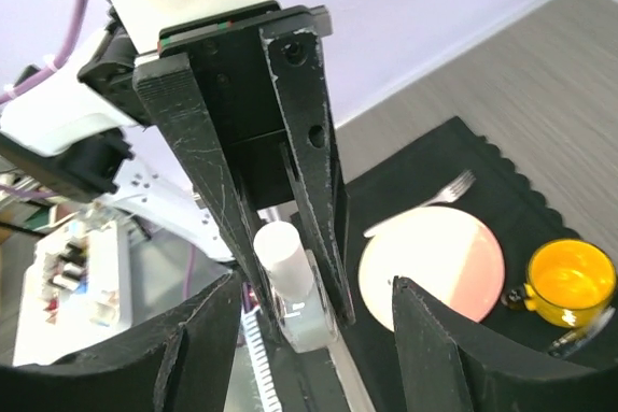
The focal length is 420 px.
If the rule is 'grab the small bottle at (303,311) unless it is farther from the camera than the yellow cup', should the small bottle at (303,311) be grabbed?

Yes.

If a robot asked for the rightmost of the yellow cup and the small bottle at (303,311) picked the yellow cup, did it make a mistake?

No.

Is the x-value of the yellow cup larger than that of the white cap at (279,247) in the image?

Yes.

